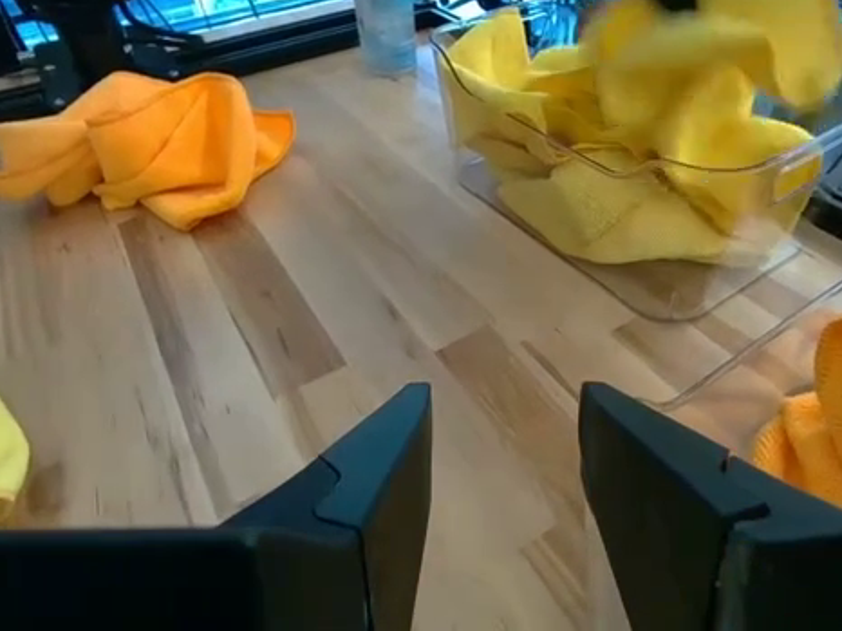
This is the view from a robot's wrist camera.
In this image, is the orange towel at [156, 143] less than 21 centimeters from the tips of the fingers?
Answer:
No.
